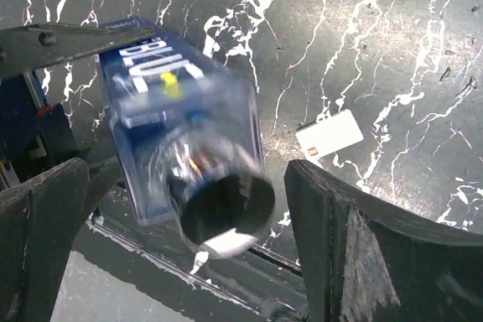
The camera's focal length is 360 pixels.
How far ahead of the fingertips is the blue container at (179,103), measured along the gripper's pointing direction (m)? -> 0.019
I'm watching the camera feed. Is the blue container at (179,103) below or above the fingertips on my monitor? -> Above.
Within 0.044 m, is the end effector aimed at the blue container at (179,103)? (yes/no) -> Yes.
